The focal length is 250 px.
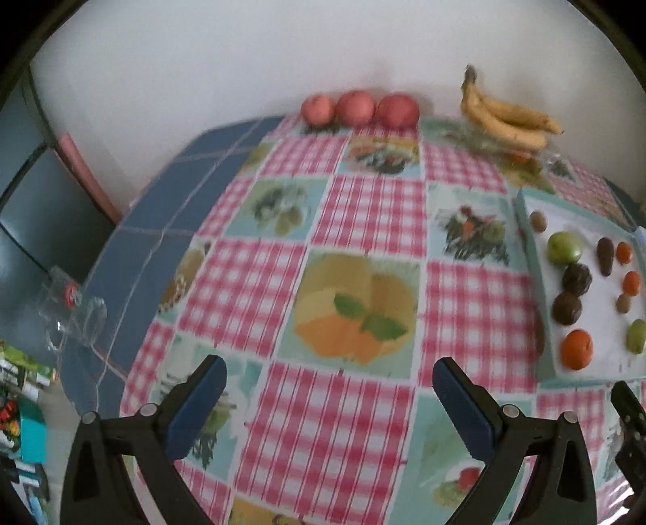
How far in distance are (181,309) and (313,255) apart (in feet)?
0.522

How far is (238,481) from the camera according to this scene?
5.68 inches

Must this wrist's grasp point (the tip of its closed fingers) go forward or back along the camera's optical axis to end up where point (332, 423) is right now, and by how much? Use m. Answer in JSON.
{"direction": "forward", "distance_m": 0.038}

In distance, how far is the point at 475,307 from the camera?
0.646 ft

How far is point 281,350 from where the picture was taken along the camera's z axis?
20.6cm

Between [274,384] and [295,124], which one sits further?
[295,124]

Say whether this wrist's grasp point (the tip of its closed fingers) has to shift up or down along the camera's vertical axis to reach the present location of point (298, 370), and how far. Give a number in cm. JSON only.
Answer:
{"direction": "down", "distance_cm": 3.6}

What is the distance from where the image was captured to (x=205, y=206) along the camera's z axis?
33.1cm

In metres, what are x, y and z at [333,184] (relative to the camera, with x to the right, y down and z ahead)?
(0.008, -0.129, 0.304)

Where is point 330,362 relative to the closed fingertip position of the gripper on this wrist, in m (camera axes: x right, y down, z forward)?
(0.003, 0.029, 0.065)

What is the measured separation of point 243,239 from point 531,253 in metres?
0.326

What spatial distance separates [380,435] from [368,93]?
0.496m

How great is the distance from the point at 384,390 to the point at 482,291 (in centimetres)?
13.0

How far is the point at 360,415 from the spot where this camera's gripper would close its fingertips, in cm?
8.0

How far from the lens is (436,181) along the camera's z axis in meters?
0.279

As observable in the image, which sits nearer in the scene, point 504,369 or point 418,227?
point 504,369

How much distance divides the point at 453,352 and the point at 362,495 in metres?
0.135

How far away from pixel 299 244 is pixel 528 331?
25.2 centimetres

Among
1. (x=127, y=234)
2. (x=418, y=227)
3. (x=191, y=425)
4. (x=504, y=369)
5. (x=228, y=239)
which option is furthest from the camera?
(x=127, y=234)

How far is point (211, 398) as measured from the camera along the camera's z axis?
0.084 meters

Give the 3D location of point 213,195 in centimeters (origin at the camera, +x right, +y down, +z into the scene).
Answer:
(-17.8, -13.8, 34.2)

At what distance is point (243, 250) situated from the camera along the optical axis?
0.888ft

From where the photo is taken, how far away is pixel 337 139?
1.200 feet

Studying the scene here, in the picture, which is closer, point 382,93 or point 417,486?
point 417,486

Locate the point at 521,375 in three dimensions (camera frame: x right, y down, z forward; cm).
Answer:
(17.0, 8.0, 15.7)

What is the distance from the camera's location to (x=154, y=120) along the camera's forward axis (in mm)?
515

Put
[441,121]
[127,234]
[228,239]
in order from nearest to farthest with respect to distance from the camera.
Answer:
[228,239] → [127,234] → [441,121]
